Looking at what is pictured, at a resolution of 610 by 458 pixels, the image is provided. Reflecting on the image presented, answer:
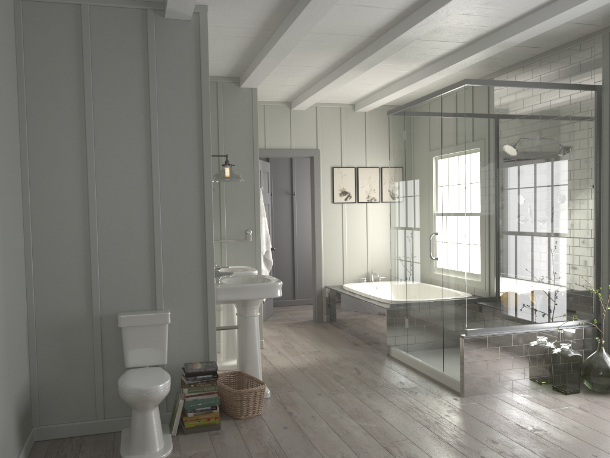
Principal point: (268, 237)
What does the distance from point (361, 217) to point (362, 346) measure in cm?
195

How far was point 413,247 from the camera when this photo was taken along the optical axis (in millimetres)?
4684

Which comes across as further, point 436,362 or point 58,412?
point 436,362

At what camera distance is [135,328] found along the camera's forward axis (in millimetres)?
3339

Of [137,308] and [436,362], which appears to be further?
[436,362]

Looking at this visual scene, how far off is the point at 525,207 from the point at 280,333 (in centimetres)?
310

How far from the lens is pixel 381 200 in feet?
22.6

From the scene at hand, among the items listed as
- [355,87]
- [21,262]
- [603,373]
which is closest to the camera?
[21,262]

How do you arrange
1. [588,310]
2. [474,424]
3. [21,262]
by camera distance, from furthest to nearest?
[588,310] > [474,424] > [21,262]

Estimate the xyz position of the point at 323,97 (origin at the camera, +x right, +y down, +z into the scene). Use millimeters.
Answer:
(623, -1560, 5882)

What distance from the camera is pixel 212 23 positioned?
3808 millimetres

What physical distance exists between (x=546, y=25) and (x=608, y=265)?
1889 millimetres

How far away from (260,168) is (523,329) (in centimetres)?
380

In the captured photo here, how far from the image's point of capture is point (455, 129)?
4.02m

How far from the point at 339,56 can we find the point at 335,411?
3002 millimetres

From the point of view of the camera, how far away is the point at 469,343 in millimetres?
3923

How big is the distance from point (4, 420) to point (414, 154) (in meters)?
3.66

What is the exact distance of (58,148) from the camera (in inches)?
130

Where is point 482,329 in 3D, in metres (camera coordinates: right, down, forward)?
(1.62, 0.70, 3.98)

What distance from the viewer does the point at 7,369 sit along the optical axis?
2.74 m

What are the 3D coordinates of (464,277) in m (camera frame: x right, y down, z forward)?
(1.48, 0.30, 3.96)

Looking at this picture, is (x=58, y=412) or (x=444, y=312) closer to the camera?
(x=58, y=412)

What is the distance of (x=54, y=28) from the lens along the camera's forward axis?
3264 millimetres
